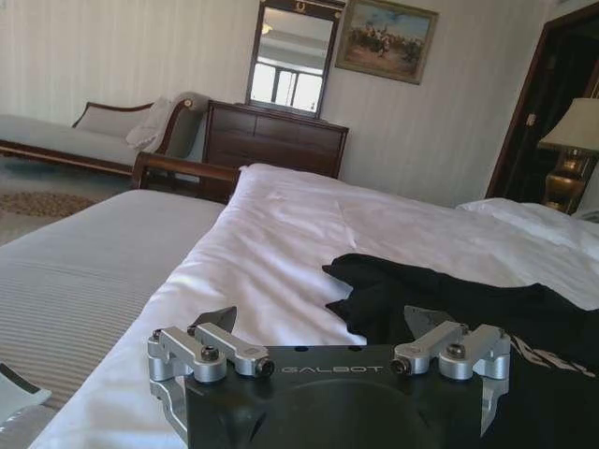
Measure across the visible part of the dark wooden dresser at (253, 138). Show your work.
Actual size ≈ 112.7 cm
Endpoints: (206, 131), (342, 152)
Size in the image = sqrt((342 - 206)^2 + (152 - 131)^2) = 138 px
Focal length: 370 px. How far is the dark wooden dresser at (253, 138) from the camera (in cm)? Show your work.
Depth = focal length * actual size / size in the image = 370 * 112.7 / 138 = 302.2 cm
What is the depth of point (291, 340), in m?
0.399
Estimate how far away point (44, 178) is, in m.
2.908
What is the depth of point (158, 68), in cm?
330.4
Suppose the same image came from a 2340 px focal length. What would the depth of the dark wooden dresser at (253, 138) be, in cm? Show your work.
Depth = focal length * actual size / size in the image = 2340 * 112.7 / 138 = 1911.0 cm
